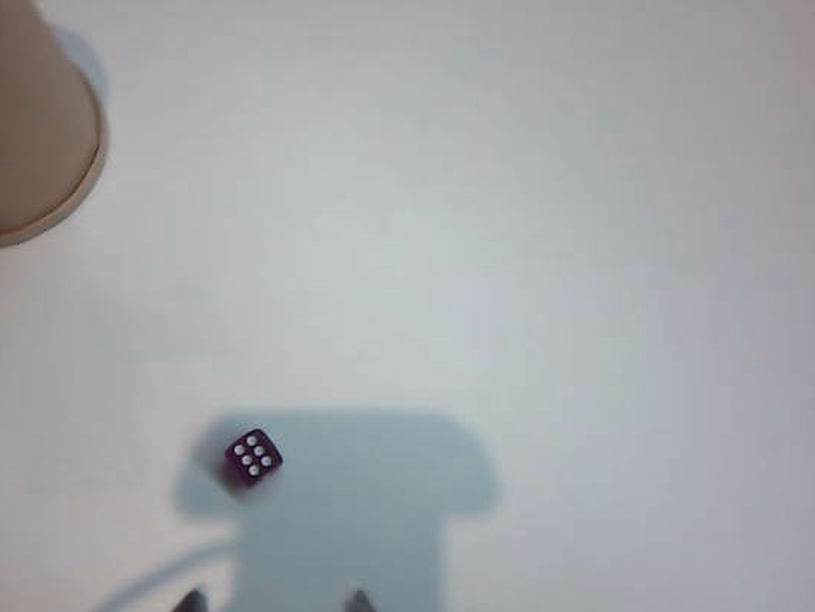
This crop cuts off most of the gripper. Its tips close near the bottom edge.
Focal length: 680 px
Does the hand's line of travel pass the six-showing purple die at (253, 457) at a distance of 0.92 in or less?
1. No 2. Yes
1. No

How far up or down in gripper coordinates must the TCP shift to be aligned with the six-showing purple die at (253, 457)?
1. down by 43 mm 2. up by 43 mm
1. down by 43 mm

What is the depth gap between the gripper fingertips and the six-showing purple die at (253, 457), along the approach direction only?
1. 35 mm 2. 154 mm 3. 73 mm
3. 73 mm

